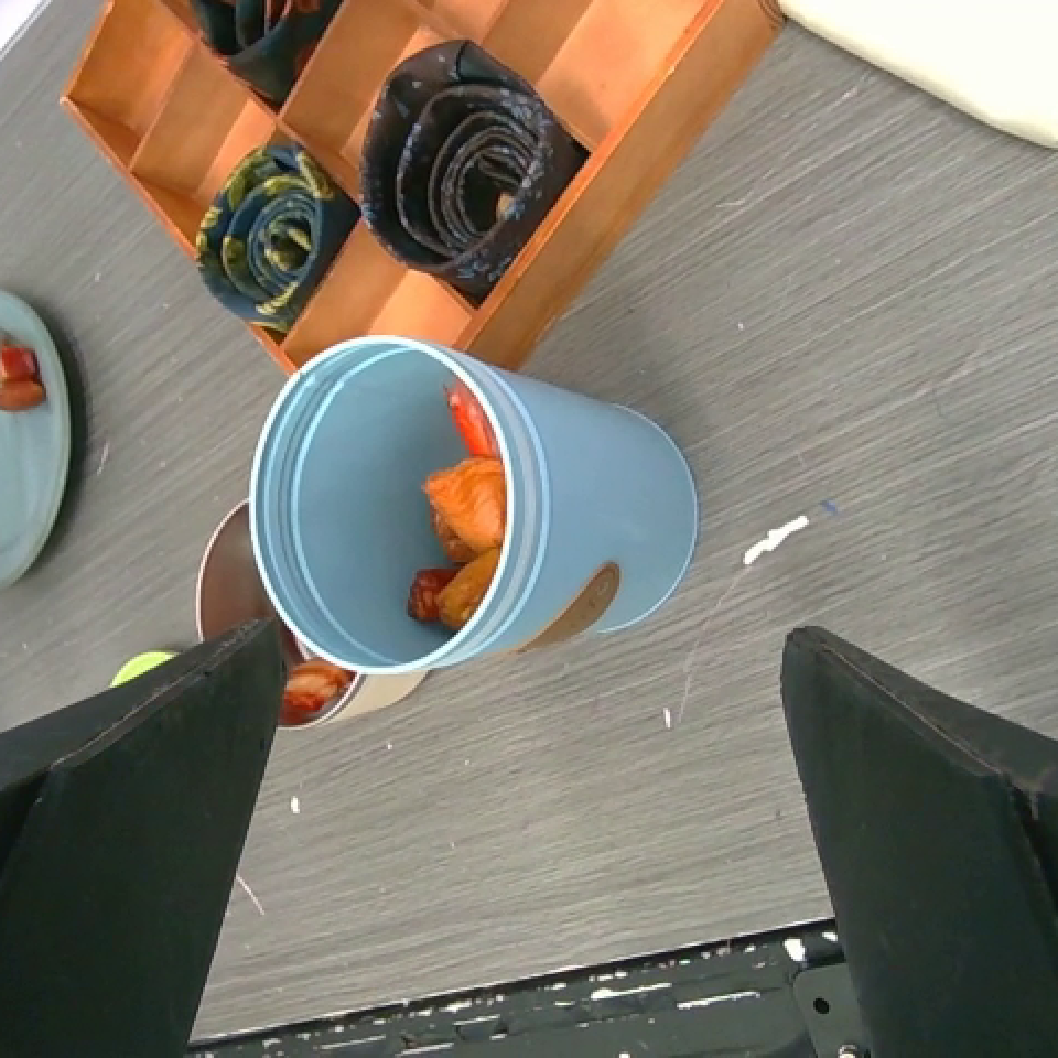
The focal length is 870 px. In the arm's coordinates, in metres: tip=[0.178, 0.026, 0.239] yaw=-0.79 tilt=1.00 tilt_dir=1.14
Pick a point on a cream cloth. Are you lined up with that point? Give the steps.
Cream cloth: pixel (1041, 67)
Going straight down, the gripper lands at: (815, 598)
Offset right in the picture ≈ 0.085 m
Offset up in the picture ≈ 0.186 m
Picture right, in the arm's axes = (cos(yaw), sin(yaw)) = (cos(-0.79), sin(-0.79)) = (0.704, -0.710)
Picture up, in the arm's axes = (-sin(yaw), cos(yaw)) = (0.710, 0.704)
Move = offset right * picture right + offset up * picture up = 0.085 * (0.704, -0.710) + 0.186 * (0.710, 0.704) = (0.192, 0.071) m
Goal = tip + move = (0.178, 0.026) + (0.192, 0.071) = (0.370, 0.097) m
Distance to move = sqrt(0.192^2 + 0.071^2) = 0.205 m
Lined up (within 0.02 m)? 0.205 >= 0.02, so no
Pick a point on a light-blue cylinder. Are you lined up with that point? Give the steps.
Light-blue cylinder: pixel (360, 428)
Going straight down, the gripper lands at: (815, 598)
Offset right in the picture ≈ -0.134 m
Offset up in the picture ≈ 0.064 m
Picture right, in the arm's axes = (cos(yaw), sin(yaw)) = (cos(-0.79), sin(-0.79)) = (0.704, -0.710)
Picture up, in the arm's axes = (-sin(yaw), cos(yaw)) = (0.710, 0.704)
Move = offset right * picture right + offset up * picture up = -0.134 * (0.704, -0.710) + 0.064 * (0.710, 0.704) = (-0.049, 0.140) m
Goal = tip + move = (0.178, 0.026) + (-0.049, 0.140) = (0.129, 0.166) m
Distance to move = sqrt((-0.049)^2 + 0.140^2) = 0.148 m
Lined up (within 0.02 m)? 0.148 >= 0.02, so no
